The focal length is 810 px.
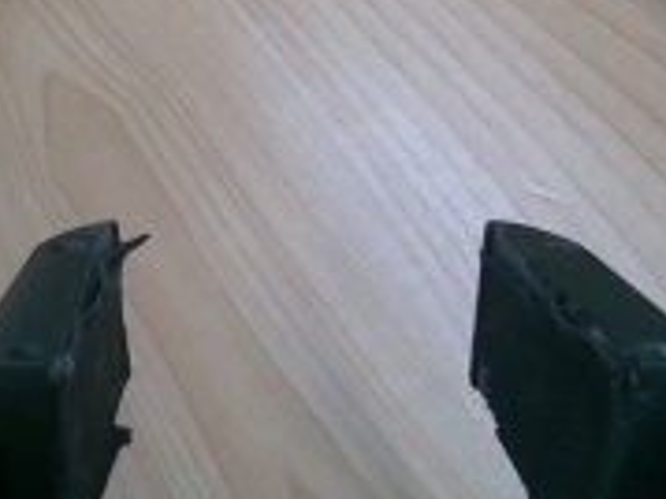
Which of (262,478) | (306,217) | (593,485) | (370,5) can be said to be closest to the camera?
(593,485)

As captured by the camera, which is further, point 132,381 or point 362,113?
point 362,113

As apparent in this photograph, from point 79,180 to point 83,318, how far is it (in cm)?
12.9

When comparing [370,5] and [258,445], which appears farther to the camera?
[370,5]

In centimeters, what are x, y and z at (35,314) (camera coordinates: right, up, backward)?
(-3.0, -0.7, -7.8)

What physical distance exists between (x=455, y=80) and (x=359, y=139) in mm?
28

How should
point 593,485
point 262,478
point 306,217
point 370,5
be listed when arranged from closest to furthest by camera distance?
1. point 593,485
2. point 262,478
3. point 306,217
4. point 370,5

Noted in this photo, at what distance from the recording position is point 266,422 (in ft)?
0.56

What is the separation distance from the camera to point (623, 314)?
0.08 m

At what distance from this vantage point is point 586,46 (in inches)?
7.91

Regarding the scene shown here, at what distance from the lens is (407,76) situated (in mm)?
203

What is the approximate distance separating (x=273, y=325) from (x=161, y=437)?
34 mm

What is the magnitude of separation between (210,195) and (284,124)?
0.03 m

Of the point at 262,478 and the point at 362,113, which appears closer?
the point at 262,478

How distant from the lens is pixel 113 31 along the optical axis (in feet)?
0.71

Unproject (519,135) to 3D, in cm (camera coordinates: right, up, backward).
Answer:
(4.2, 2.6, -19.3)

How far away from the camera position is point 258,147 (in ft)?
0.65

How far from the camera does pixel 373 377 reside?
0.17m

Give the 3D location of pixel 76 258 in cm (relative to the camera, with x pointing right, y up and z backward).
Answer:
(-3.0, -0.1, -9.1)

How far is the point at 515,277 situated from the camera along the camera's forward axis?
0.09 metres

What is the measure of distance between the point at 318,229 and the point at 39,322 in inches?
4.55

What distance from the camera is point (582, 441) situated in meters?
0.08

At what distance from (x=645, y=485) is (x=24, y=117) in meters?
0.18
